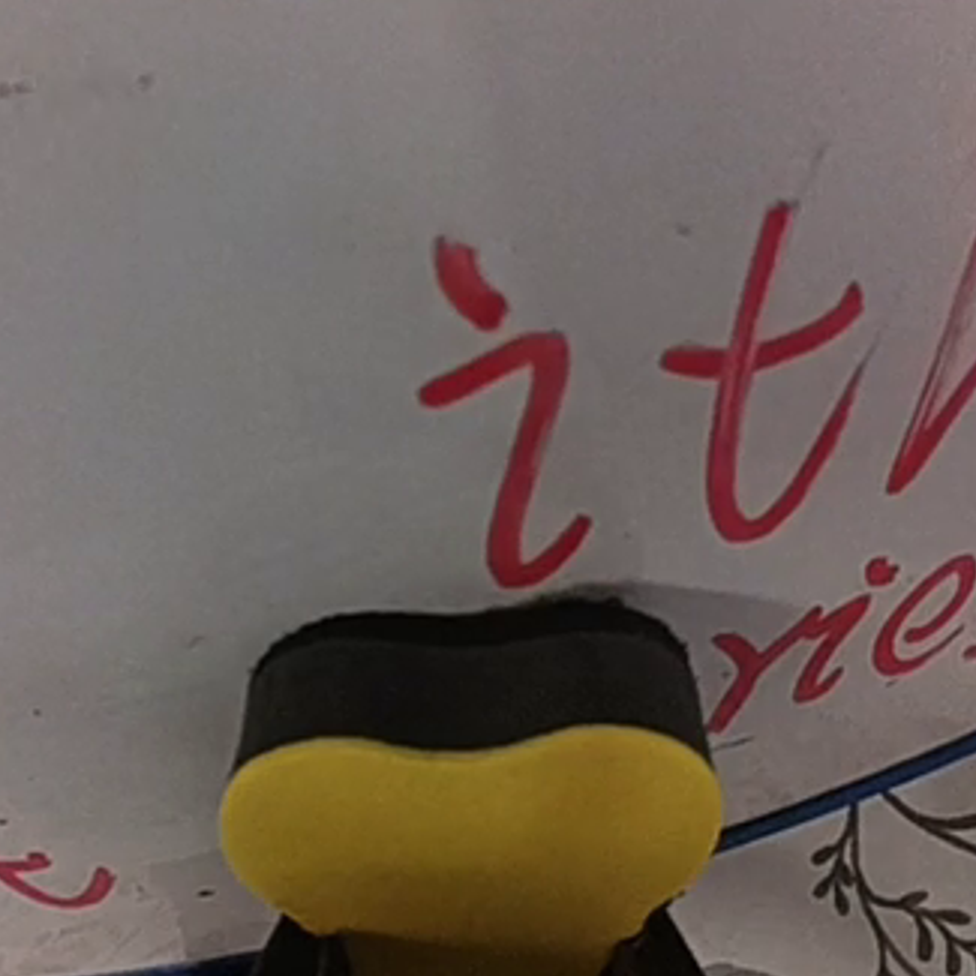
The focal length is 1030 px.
Vertical misalignment, gripper frame, to the whiteboard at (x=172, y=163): how much and which way? -> I'd say 7.4 cm up.
Left or right: where is the whiteboard relative to the jaws? -> Left for the whiteboard.
